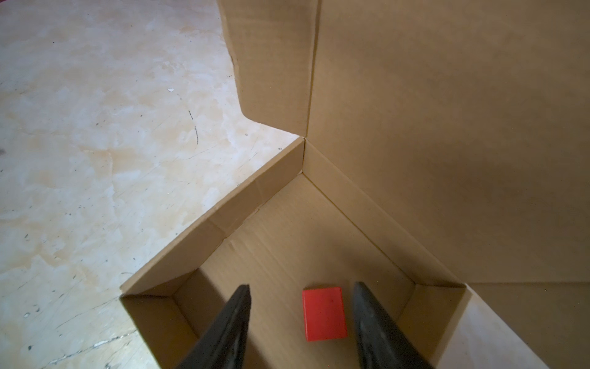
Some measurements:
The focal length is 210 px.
<question>I need to point straight at the red block seen at <322, 301>. How much left/right, how much up/down? Use a full sentence.</question>
<answer>The gripper is lined up with the red block seen at <322, 301> once it moves 19 millimetres right and 57 millimetres down.</answer>
<question>I need to point straight at the paper box seen at <433, 99>. How much left/right, how much up/down? Use a full sentence.</question>
<answer>The gripper is lined up with the paper box seen at <433, 99> once it moves 51 millimetres right and 78 millimetres up.</answer>
<question>How far must you still advance to be level with the red block seen at <322, 301>? Use a full sentence.</question>
<answer>To be level with the red block seen at <322, 301>, the gripper must still advance 37 millimetres.</answer>
<question>What distance is the paper box seen at <433, 99> from the camera at? Use a full sentence.</question>
<answer>In this image, the depth of the paper box seen at <433, 99> is roughly 76 millimetres.</answer>
